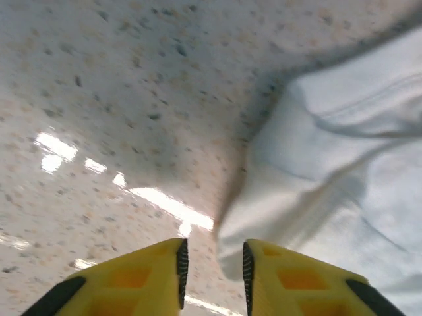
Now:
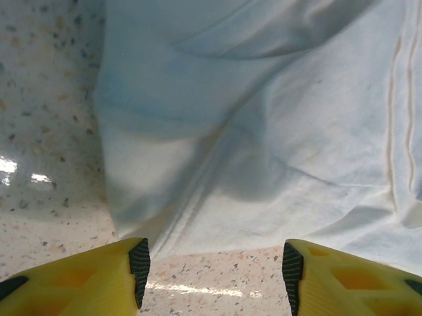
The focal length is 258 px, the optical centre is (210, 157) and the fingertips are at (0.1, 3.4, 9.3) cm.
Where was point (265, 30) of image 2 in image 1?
[380, 117]
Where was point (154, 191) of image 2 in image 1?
[255, 223]
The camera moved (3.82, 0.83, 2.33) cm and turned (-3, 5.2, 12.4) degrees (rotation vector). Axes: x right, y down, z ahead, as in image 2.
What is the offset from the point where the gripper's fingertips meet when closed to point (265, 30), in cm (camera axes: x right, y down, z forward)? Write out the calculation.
In image 1: (380, 117)
Lens distortion: small
Corrected for the turn = (380, 117) rotated by (3, -5.2, -12.4) degrees = (337, 74)
Disparity in x = 337 − 265 = 72 px
Pixels from centre = 337 − 210 = 127 px
Depth = (focal length × move right − pixels from centre × move ahead) ÷ disparity = (258 × 3.82 − 127 × 2.33) ÷ 72 = (985.56 − 295.91) ÷ 72 = 689.65 ÷ 72 = 9.6 cm
Right of the camera = (x − centre x) × depth ÷ focal length = (265 − 210) × 9.6 ÷ 258 = 2.0 cm
Down from the camera = (y − centre y) × depth ÷ focal length = (30 − 157) × 9.6 ÷ 258 = -4.7 cm
Offset = (right, down, depth) − fingertips = (2.0, -4.7, 9.6) − (0.1, 3.4, 9.3) = (1.9, -8.1, 0.3) cm
Would closing now pinch that exact spot? no
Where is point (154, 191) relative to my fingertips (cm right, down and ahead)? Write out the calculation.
In image 1: (255, 223)
Lens distortion: small
Corrected for the turn = (255, 223) rotated by (3, -5.2, -12.4) degrees = (242, 200)
Disparity in x = 242 − 154 = 88 px
Pixels from centre = 242 − 210 = 32 px
Depth = (focal length × move right − pixels from centre × move ahead) ÷ disparity = (258 × 3.82 − 32 × 2.33) ÷ 88 = (985.56 − 74.56) ÷ 88 = 911 ÷ 88 = 10.4 cm
Right of the camera = (x − centre x) × depth ÷ focal length = (154 − 210) × 10.4 ÷ 258 = -2.3 cm
Down from the camera = (y − centre y) × depth ÷ focal length = (191 − 157) × 10.4 ÷ 258 = 1.4 cm
Offset = (right, down, depth) − fingertips = (-2.3, 1.4, 10.4) − (0.1, 3.4, 9.3) = (-2.4, -2.0, 1.1) cm
Would closing now pinch that exact spot? no
